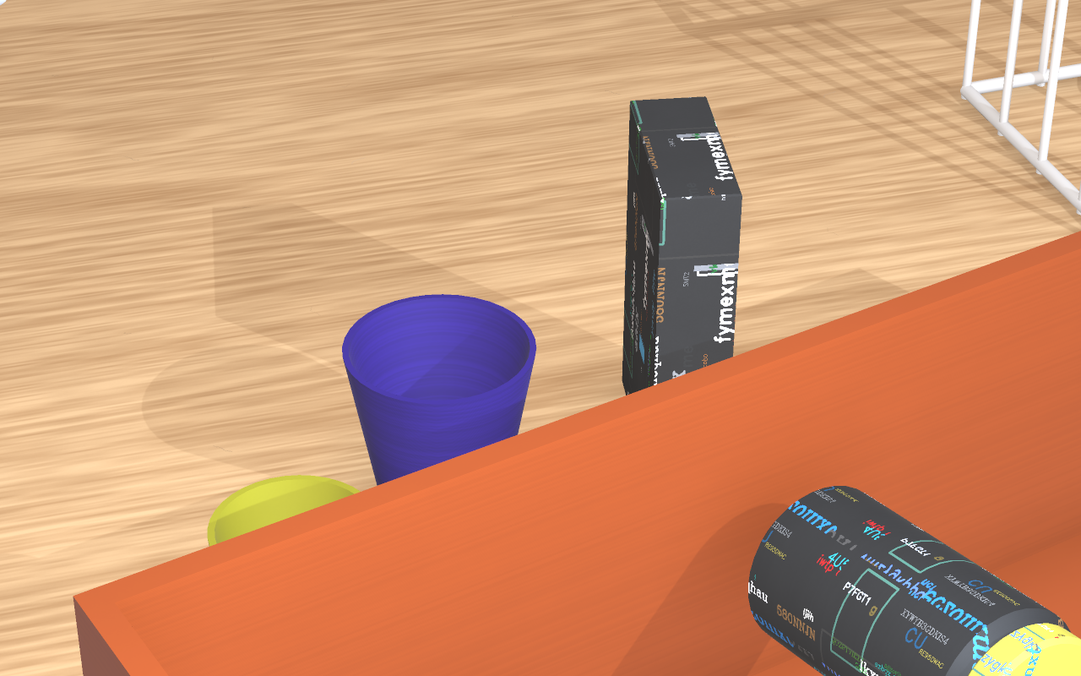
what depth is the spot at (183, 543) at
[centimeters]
118cm

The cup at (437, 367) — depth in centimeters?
123cm

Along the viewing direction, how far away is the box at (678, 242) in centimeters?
114cm

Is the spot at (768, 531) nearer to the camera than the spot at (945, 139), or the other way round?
The spot at (768, 531)

